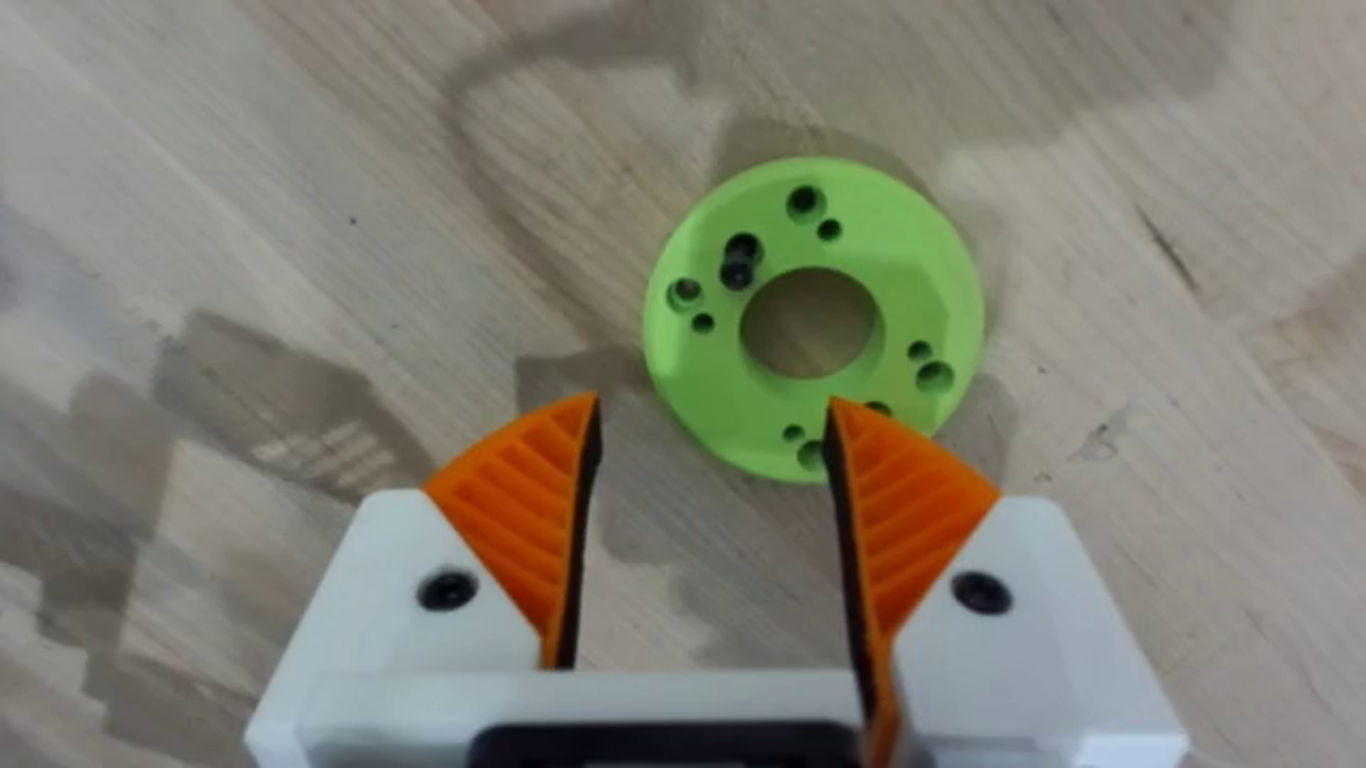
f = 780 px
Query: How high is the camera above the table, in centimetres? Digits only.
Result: 21.4
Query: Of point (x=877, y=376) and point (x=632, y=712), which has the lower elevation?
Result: point (x=877, y=376)
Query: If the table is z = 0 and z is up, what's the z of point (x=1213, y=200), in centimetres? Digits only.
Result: 0.0
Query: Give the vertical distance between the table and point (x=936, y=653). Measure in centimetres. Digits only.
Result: 14.7
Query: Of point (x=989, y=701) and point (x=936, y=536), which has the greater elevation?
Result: point (x=989, y=701)
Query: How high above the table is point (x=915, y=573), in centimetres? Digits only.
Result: 13.2
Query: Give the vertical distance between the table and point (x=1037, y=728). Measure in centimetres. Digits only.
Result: 15.5
